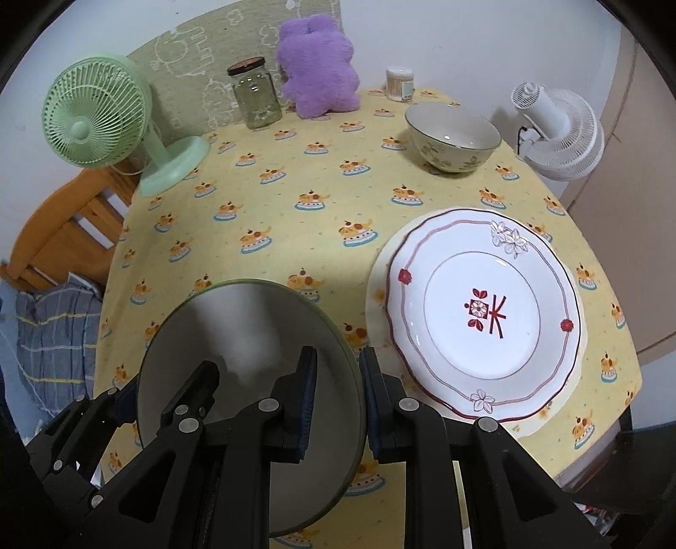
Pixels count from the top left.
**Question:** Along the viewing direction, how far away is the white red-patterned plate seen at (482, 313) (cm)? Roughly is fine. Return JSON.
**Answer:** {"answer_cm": 19}

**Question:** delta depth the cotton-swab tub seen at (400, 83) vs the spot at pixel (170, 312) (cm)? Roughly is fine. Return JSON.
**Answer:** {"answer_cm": 12}

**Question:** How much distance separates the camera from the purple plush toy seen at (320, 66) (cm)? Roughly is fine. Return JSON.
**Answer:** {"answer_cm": 32}

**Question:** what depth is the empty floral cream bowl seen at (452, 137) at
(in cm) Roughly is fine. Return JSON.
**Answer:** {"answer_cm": 30}

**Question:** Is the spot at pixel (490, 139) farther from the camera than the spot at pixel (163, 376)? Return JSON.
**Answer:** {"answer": true}

